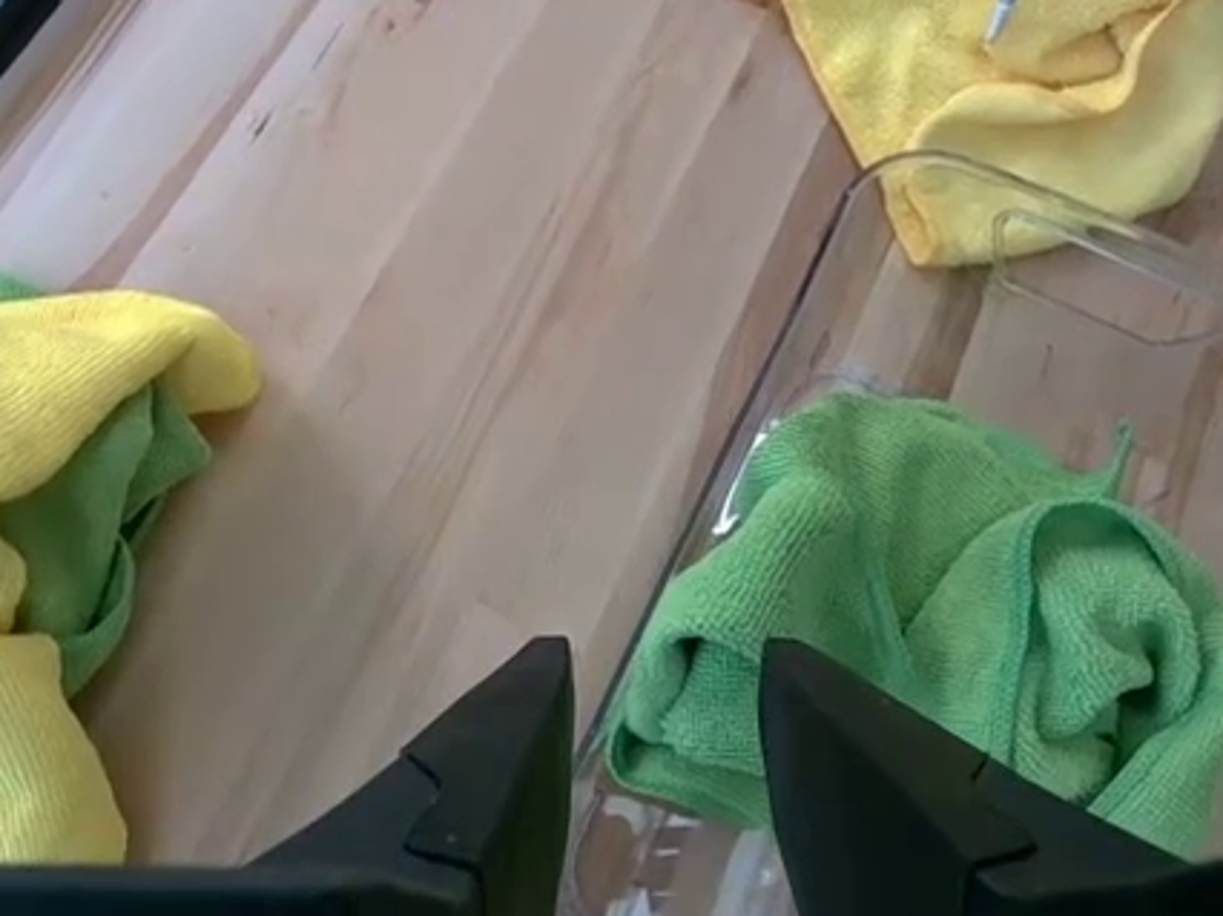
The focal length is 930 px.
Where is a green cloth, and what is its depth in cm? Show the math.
Pixel: (78, 526)
Opposite edges: (15, 618), (210, 454)
Apparent span = sqrt((210 - 15)^2 + (618 - 454)^2) = 255 px
True span: about 7.9 cm
Depth = focal length * true span / apparent span = 930 * 7.9 / 255 = 28.8 cm
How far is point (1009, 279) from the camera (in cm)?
37.9
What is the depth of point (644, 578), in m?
0.335
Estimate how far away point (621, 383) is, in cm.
35.7
